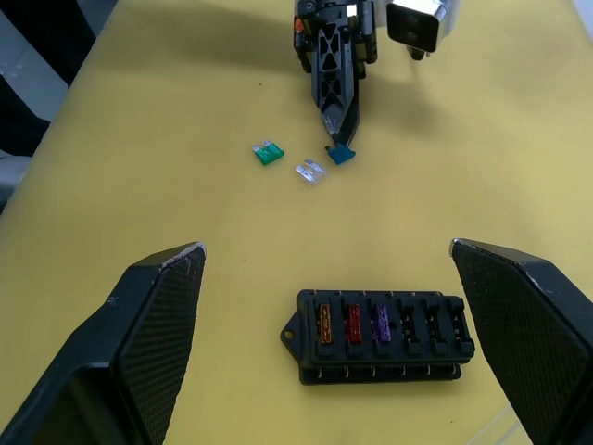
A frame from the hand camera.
**What's the camera depth reading for the surface at [31, 160] in inches?**
9.0 inches

**How far from the camera would you say the surface at [523, 304] is in inches?**
2.8 inches

**The surface at [402, 365] or the surface at [513, 280]: which one is farther away from the camera?**
The surface at [402, 365]

**The surface at [546, 273] vs the surface at [266, 178]: is the first one farther from the camera?**
No

**I need the actual distance from the surface at [523, 304] to the surface at [513, 280], not the on-screen one. Report lengths in inches.**
0.2 inches

**Give me the range from the camera to the surface at [555, 419]. Report lengths in inches.**
2.5 inches

**The surface at [402, 365] is how far from the surface at [266, 178] in inches?**
5.5 inches

**The surface at [546, 273] from the surface at [555, 419], distance in inches?**
1.0 inches

